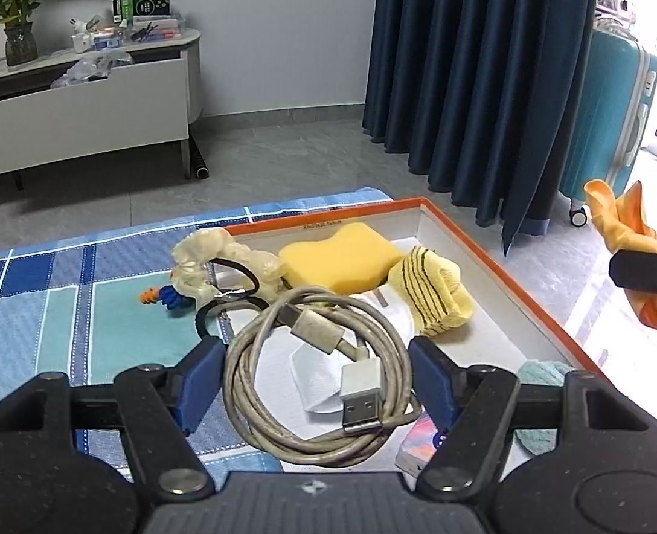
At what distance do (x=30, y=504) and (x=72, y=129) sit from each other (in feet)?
4.016

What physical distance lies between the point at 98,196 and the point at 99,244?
94.9 cm

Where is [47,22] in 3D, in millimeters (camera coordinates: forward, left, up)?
(1111, 926, 794)

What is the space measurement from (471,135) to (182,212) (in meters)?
0.845

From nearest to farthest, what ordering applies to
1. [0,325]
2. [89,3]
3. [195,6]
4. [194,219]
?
[0,325] → [194,219] → [89,3] → [195,6]

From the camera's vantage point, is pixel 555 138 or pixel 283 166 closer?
pixel 555 138

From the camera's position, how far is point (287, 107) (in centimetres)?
172.2

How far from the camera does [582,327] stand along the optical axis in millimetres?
940

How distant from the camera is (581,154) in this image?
1.196m

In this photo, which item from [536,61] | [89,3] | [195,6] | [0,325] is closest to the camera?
[0,325]

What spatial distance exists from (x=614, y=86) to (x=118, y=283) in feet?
4.300

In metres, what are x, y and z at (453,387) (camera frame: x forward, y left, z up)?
(0.101, -0.029, -0.029)

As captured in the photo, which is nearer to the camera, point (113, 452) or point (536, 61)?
point (113, 452)

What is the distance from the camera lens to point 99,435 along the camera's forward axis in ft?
0.897

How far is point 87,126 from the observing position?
1032 mm

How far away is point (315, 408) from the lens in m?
0.285

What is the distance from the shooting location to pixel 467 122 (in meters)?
1.187

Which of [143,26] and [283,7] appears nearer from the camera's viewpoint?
[143,26]

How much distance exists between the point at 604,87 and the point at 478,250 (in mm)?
1048

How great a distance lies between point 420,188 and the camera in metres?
1.419

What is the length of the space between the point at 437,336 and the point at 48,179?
4.787 ft

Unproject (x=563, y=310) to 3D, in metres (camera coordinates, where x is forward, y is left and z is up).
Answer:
(0.984, -0.566, -0.111)

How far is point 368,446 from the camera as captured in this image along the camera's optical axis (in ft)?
0.393
